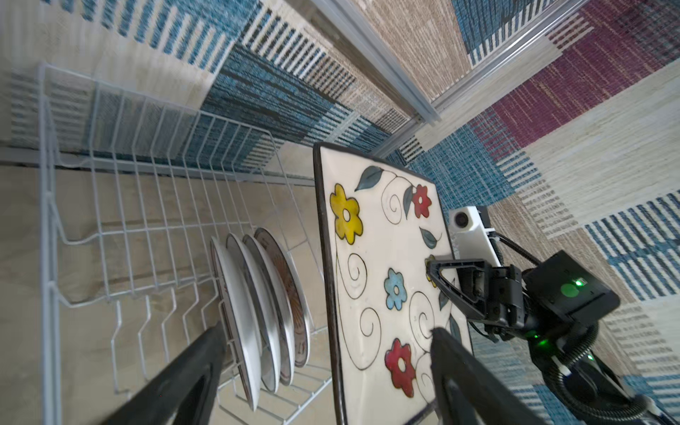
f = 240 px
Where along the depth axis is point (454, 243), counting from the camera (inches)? 14 in.
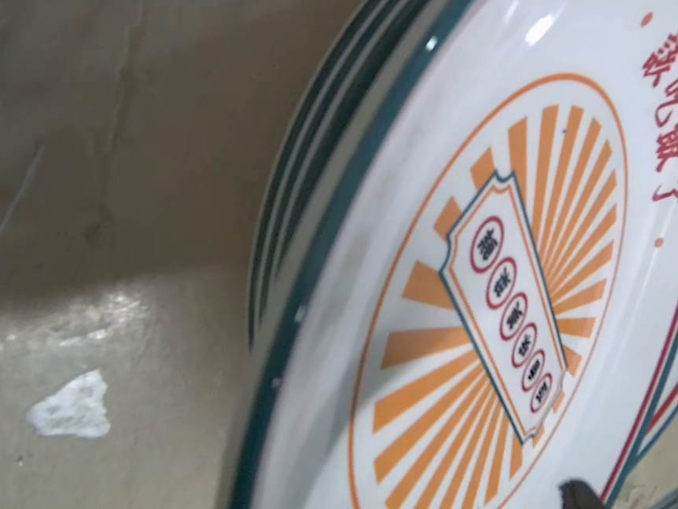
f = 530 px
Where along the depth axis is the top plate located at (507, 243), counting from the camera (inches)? 5 in.
